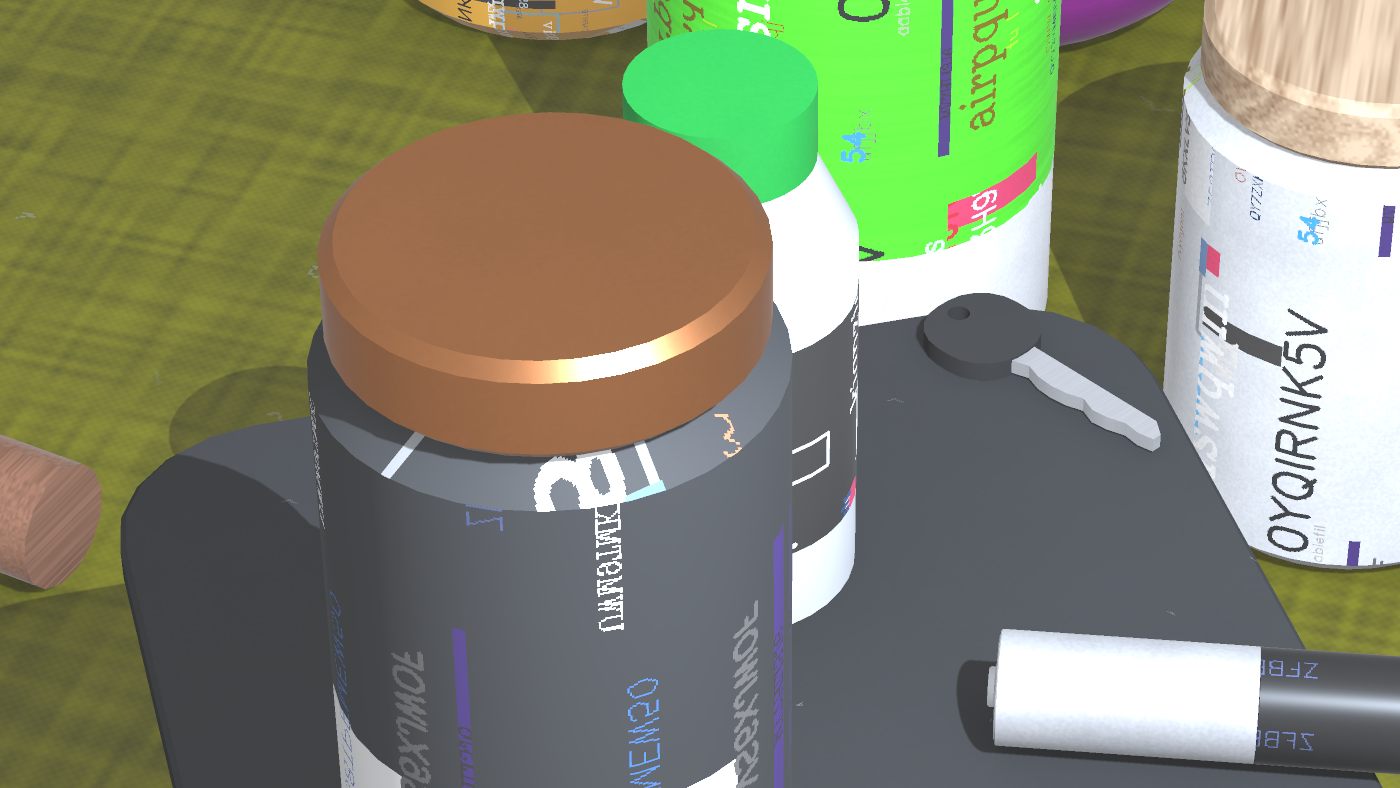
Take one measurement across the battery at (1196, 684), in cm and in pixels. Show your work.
Actual size: about 1.8 cm
Opposite edges: (1191, 759), (1199, 642)
Size in the image = sqrt((1199 - 1191)^2 + (759 - 642)^2) = 117 px
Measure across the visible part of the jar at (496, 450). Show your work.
Actual size: about 6.1 cm
Opposite edges: (313, 450), (791, 450)
Size in the image = 791 - 313 = 478 px
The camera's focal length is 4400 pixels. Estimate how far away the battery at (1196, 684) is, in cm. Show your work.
Distance = focal length * actual size / size in the image = 4400 * 1.8 / 117 = 67.7 cm
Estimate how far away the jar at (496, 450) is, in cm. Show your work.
Distance = focal length * actual size / size in the image = 4400 * 6.1 / 478 = 56.2 cm
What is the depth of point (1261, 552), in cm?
91.0
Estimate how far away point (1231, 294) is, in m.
0.871
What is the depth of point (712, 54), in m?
0.680
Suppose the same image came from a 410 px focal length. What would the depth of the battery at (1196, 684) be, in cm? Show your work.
Distance = focal length * actual size / size in the image = 410 * 1.8 / 117 = 6.3 cm
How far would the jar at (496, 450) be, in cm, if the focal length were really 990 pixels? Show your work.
Distance = focal length * actual size / size in the image = 990 * 6.1 / 478 = 12.6 cm
